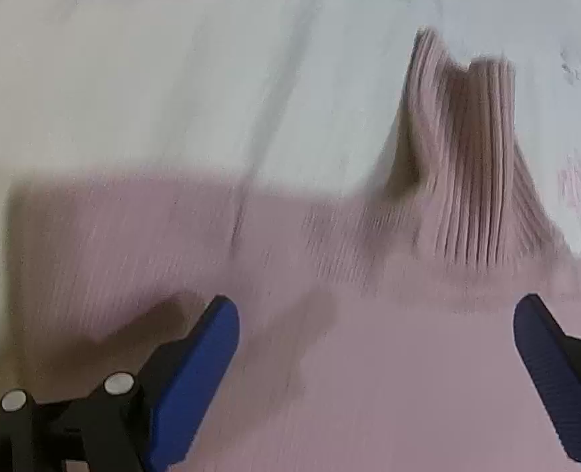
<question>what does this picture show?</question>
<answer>it shows a dusty pink garment lying on a pale sheet, with a gripper's dark and blue fingers at the edges.</answer>
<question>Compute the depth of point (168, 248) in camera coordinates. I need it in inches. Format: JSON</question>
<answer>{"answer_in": 5.7}</answer>
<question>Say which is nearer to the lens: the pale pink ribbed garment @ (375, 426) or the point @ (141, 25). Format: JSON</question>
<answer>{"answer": "point @ (141, 25)"}</answer>
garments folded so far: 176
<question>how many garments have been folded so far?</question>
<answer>176 garments have been folded so far.</answer>
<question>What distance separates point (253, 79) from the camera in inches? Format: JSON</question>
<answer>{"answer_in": 6.9}</answer>
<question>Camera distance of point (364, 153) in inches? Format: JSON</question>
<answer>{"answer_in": 8.0}</answer>
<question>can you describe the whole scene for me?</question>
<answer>a dusty pink piece of clothing is spread out over a pale, whitish sheet, with a ribbed part sticking up near the upper right. dark gripper fingers with blue inner sides come in from the lower left and the right edge. the view is a bit blurry.</answer>
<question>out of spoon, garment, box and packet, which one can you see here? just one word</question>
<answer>garment</answer>
